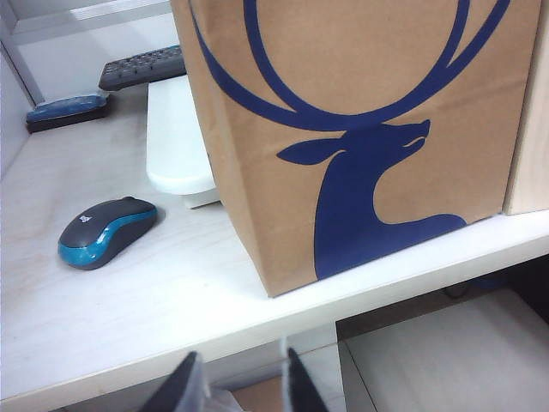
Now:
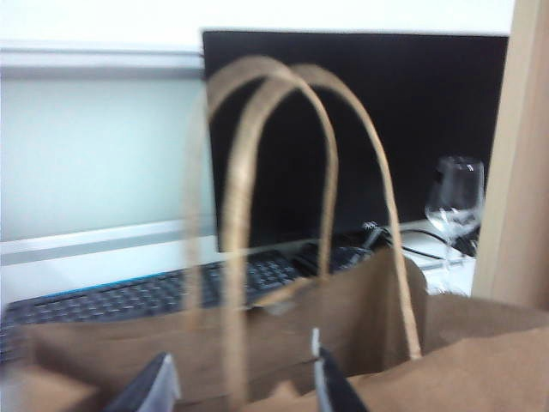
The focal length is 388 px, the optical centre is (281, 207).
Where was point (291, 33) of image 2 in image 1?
out of view
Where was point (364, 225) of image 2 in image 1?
out of view
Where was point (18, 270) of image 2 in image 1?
[107, 32]
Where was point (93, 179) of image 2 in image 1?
out of view
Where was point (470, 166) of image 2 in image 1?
out of view
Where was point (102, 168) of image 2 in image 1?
out of view
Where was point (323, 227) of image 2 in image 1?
out of view
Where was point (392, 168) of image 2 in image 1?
out of view
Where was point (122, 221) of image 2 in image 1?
out of view
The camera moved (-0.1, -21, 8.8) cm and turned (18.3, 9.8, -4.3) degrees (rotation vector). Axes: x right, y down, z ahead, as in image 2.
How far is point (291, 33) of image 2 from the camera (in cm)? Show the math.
Match in image 1: out of view, so can't triangulate
Estimated depth ~ 55.7 cm
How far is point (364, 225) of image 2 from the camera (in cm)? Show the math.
Match in image 1: out of view, so can't triangulate
Estimated depth ~ 69.3 cm
